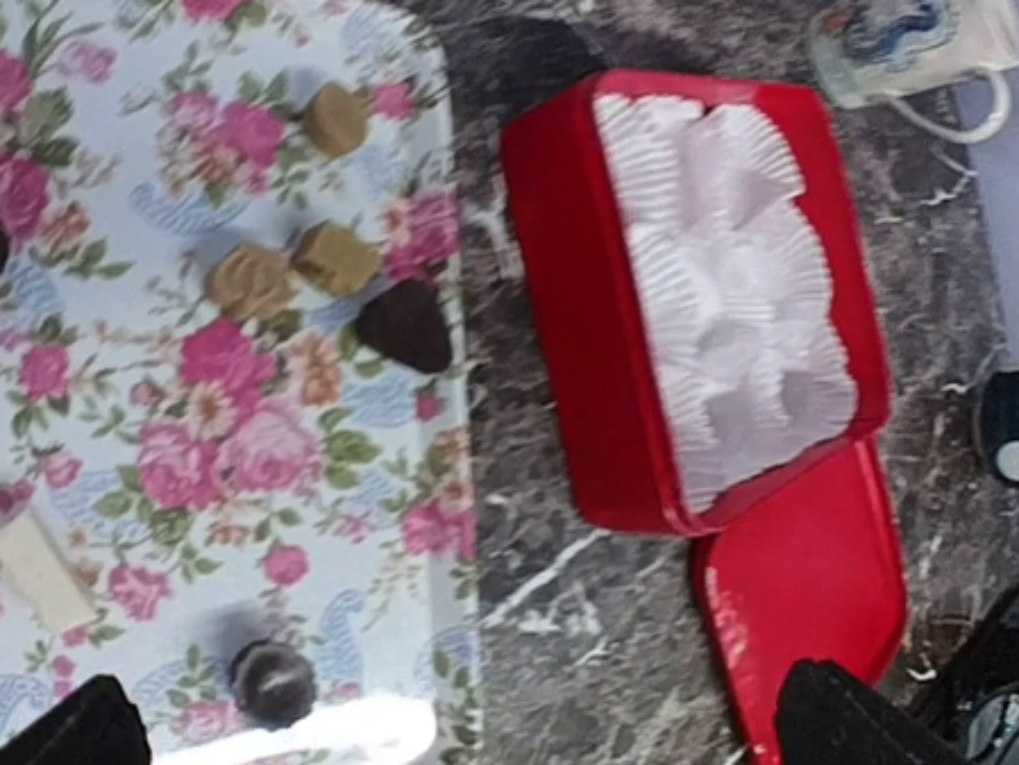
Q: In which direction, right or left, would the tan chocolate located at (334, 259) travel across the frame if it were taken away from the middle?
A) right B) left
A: B)
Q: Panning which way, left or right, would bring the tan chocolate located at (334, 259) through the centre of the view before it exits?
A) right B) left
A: B)
